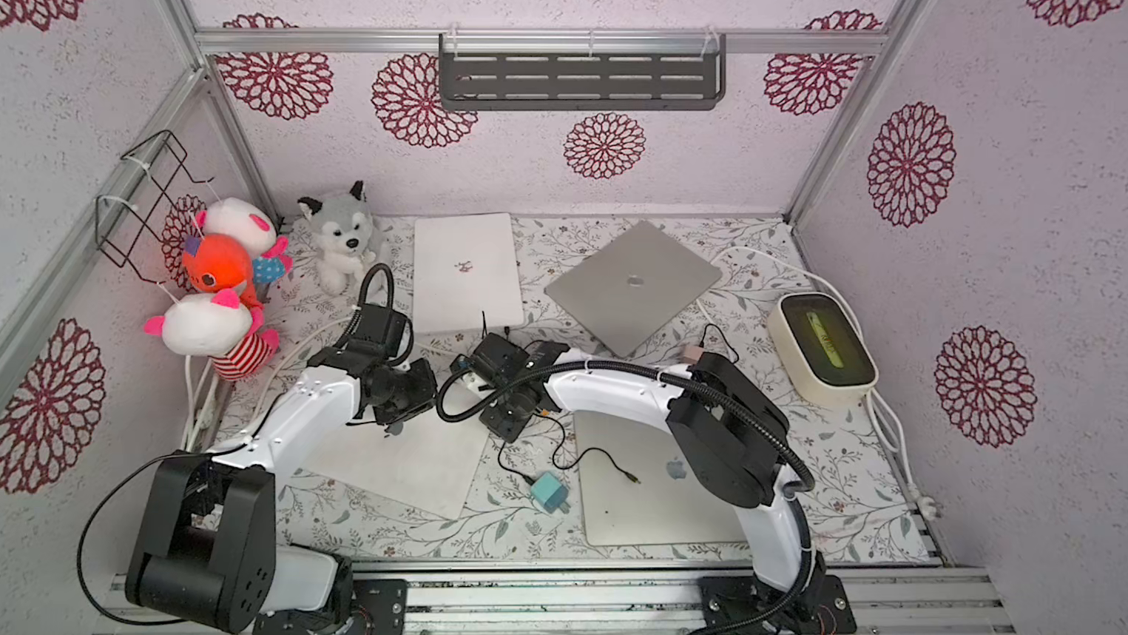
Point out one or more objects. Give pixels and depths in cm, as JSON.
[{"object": "white pink plush striped", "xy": [222, 326], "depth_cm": 82.1}, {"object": "white pink plush top", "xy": [240, 218], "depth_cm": 95.2}]
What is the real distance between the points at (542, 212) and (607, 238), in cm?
17.0
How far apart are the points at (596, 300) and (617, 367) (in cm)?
48.2
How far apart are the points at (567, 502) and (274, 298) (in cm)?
68.8
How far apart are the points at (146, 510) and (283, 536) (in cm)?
43.8
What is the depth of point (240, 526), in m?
0.424
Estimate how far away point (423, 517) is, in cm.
83.6
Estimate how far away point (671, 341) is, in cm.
103.6
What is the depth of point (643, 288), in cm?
111.1
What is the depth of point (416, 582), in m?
0.788
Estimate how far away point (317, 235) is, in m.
0.974
